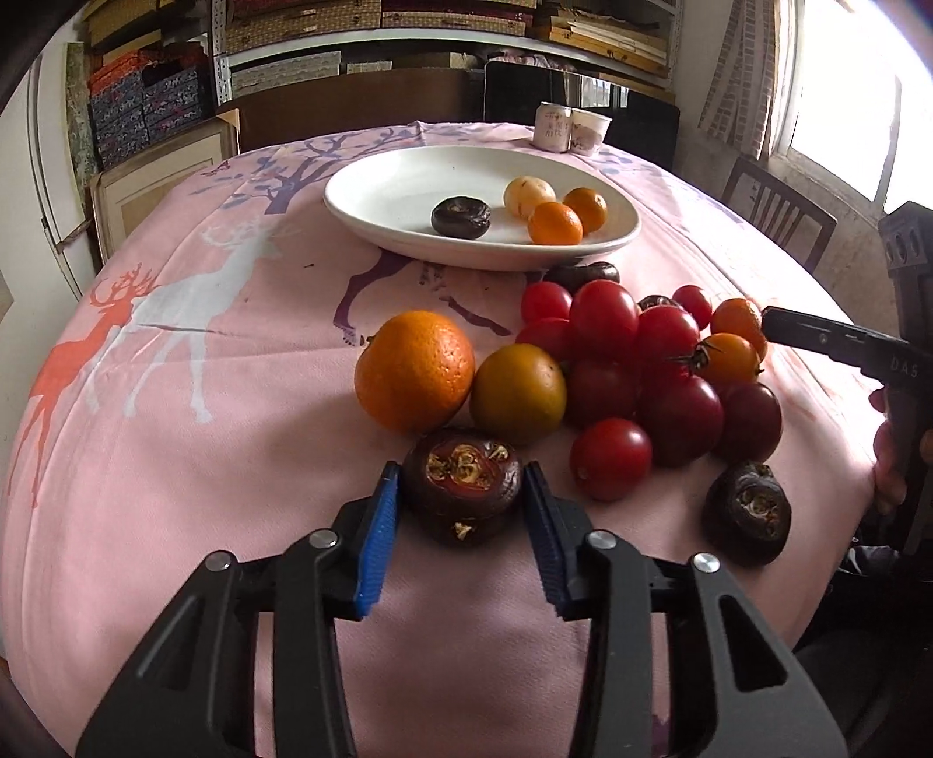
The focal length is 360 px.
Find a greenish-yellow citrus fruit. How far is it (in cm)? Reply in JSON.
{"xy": [518, 392], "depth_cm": 11.9}
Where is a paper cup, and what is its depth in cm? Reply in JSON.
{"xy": [590, 132], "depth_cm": 48.8}
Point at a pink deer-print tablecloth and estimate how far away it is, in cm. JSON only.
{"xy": [193, 467], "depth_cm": 11.7}
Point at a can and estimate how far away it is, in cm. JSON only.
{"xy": [551, 127], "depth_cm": 48.6}
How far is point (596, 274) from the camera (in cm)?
17.9
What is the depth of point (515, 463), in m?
0.114
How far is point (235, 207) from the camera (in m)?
0.305
